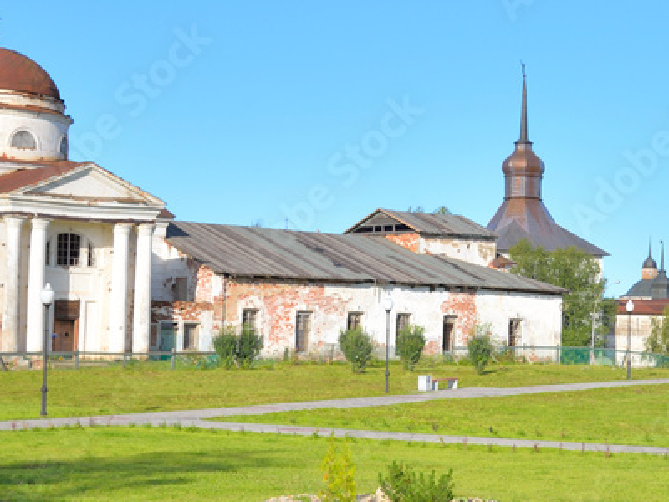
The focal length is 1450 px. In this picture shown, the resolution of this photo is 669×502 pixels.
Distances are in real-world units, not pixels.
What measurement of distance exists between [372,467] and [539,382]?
27927 millimetres

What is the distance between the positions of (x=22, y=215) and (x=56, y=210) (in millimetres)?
1203

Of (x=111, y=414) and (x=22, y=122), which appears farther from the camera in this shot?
(x=22, y=122)

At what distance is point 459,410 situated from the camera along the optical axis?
116 feet

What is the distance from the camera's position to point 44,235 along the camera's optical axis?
54.2 meters

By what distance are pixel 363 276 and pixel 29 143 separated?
14.9 m

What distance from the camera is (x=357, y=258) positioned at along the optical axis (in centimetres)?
6693

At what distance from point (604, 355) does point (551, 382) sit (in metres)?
19.8

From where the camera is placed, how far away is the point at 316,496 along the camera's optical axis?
55.3 feet

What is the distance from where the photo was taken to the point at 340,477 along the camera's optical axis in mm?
15672

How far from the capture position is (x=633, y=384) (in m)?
48.0

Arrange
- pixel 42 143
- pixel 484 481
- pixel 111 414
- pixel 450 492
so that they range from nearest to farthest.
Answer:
pixel 450 492 < pixel 484 481 < pixel 111 414 < pixel 42 143

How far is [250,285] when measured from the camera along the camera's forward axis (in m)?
59.3

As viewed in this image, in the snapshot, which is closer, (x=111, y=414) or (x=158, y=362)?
(x=111, y=414)

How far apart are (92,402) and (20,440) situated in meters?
11.6

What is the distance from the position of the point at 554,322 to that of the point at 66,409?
39.6 metres

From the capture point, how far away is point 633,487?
63.2 ft

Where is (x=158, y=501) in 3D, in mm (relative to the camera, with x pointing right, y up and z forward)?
(-1969, -2816, 16837)

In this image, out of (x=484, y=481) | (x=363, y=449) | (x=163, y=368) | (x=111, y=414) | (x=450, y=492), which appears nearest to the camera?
(x=450, y=492)

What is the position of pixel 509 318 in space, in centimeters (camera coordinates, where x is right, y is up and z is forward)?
(821, -319, 6809)

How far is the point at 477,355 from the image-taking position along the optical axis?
5117 cm

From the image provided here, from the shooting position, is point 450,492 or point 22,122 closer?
point 450,492

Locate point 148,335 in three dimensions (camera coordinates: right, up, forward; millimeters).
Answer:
(-7054, -3203, 56707)
